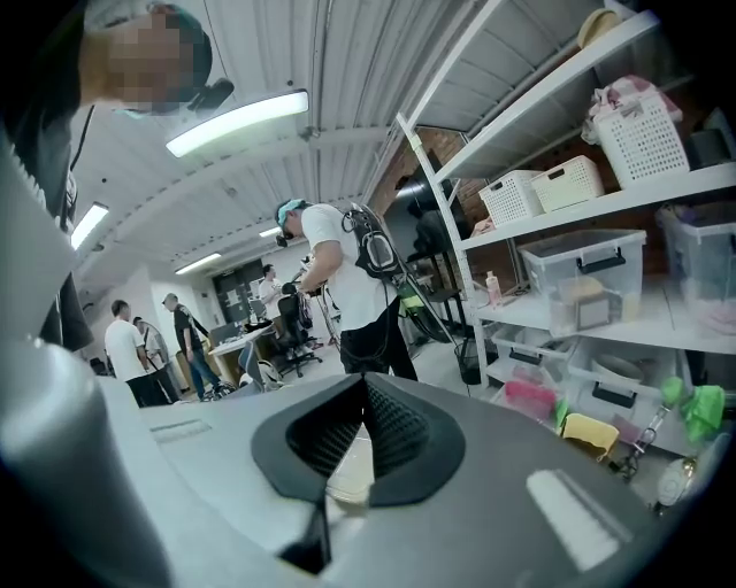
**Ranking point <429, 148> and point <228, 253> by distance from the camera, which comes out farther?
A) point <228, 253>
B) point <429, 148>**
A) point <228, 253>

**If I'm looking through this camera, how far away is point <227, 377>?
A) 3.4 m
B) 11.7 m
C) 6.3 m
D) 1.8 m**
D) 1.8 m

**Find the depth of point <239, 177>.
A) 1.7 m
B) 1.2 m**
A) 1.7 m

**Does point <252, 268> lie farther from the camera than point <391, 165>?
A) No
B) Yes**
B) Yes

**How far off is point <227, 377> from point <239, 177>?
A) 2.7 m
B) 4.3 m
C) 6.8 m**
A) 2.7 m

